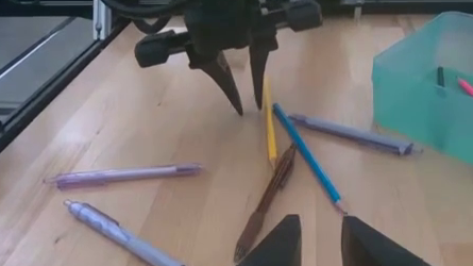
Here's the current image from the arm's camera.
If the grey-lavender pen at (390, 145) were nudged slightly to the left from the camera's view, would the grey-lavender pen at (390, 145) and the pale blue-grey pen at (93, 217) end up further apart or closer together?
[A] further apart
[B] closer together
B
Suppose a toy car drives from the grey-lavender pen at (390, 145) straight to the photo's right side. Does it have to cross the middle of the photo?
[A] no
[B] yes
A
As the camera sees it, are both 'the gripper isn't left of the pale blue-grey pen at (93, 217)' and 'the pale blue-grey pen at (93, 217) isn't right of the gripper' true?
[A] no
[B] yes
B
